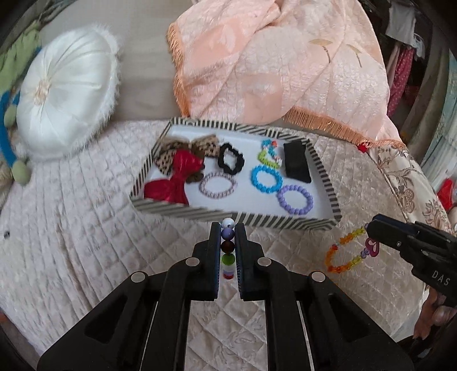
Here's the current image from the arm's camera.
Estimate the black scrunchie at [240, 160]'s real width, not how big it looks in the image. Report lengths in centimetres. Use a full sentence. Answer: The black scrunchie at [240, 160] measures 5.3cm across.
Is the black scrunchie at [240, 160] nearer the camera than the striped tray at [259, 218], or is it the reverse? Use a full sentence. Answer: Depth-wise, of the black scrunchie at [240, 160] and the striped tray at [259, 218], the nearer is the striped tray.
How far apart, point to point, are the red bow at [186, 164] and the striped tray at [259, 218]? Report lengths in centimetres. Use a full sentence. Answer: The 3D distance between the red bow at [186, 164] and the striped tray at [259, 218] comes to 13.7cm.
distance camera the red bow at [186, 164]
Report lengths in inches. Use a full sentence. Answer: The camera is separated from the red bow at [186, 164] by 10.5in.
